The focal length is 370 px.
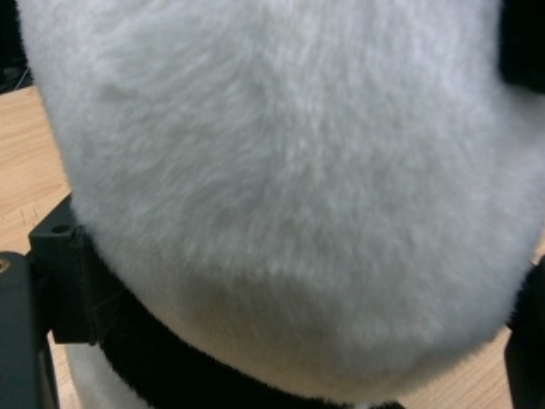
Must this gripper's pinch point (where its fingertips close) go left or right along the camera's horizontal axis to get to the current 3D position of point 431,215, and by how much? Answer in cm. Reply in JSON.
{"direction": "right", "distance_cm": 2.7}

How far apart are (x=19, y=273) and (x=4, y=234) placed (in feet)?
0.718

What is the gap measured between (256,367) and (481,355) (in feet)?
0.601

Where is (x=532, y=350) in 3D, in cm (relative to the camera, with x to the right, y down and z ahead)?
(4.9, 2.7, 7.4)

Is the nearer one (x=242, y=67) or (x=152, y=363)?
(x=242, y=67)

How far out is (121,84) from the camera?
0.160 ft

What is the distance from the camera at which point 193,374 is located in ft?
0.249

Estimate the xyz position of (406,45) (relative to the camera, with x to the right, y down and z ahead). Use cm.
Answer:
(1.6, -2.0, 4.7)

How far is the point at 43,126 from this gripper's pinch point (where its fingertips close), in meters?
0.313

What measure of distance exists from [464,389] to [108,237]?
0.195 meters

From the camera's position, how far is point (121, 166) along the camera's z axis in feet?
0.172

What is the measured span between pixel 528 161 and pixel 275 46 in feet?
0.132

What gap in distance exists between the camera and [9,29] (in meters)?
1.618

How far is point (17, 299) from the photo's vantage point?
60 millimetres

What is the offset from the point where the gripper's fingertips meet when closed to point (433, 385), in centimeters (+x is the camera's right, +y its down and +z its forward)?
(8.3, 9.3, 8.0)

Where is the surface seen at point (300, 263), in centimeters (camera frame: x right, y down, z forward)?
(0.4, 0.8, 5.3)

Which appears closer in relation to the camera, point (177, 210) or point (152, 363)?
point (177, 210)

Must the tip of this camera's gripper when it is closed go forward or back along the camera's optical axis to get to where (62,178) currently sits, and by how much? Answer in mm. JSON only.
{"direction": "forward", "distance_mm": 172}

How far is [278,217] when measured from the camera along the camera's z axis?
0.169 ft

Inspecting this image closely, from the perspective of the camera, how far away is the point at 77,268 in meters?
0.072

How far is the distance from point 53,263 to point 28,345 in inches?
0.90

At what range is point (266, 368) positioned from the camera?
6.2 centimetres

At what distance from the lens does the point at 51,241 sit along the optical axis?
7.0 cm

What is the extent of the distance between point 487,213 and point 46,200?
286mm
